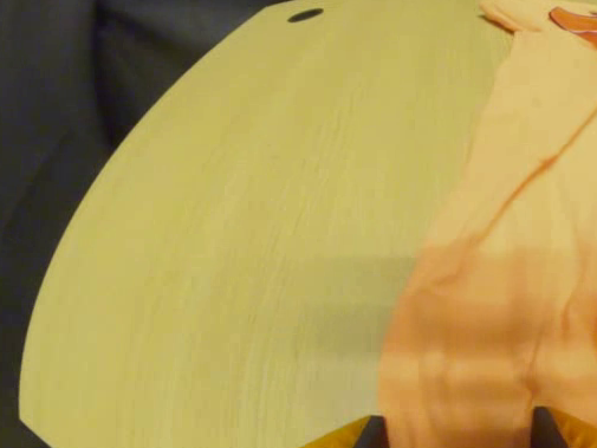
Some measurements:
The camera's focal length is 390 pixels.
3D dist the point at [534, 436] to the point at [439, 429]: 39 millimetres
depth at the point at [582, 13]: 281 millimetres
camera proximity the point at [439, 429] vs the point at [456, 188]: the point at [439, 429]
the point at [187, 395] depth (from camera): 185 millimetres
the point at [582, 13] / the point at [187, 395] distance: 536 millimetres
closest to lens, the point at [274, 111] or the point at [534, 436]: the point at [534, 436]
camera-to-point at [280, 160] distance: 273 millimetres
